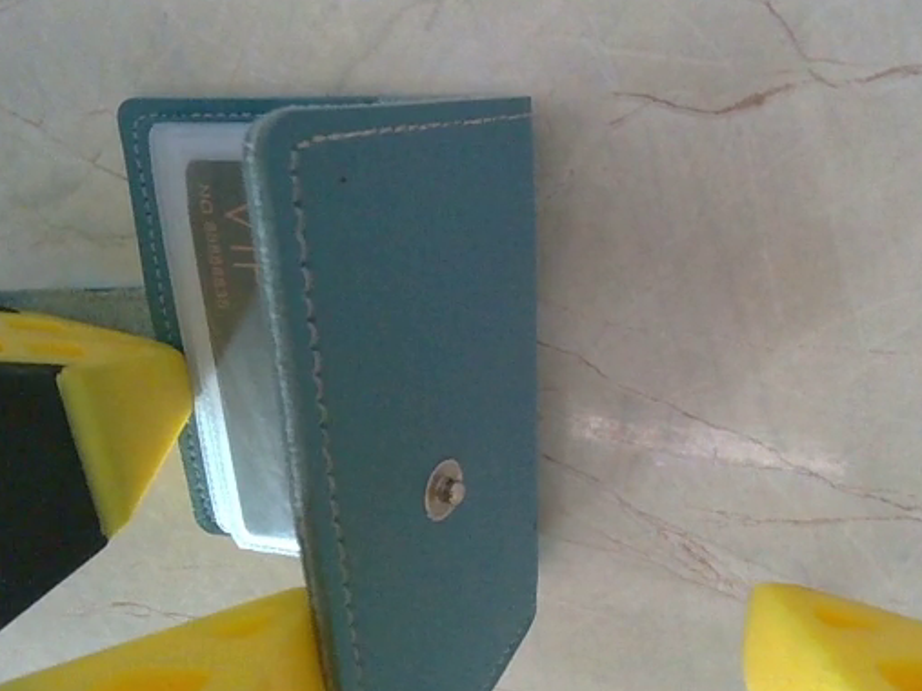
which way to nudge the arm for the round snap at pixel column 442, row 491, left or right Left
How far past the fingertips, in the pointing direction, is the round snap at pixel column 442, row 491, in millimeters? 23 millimeters
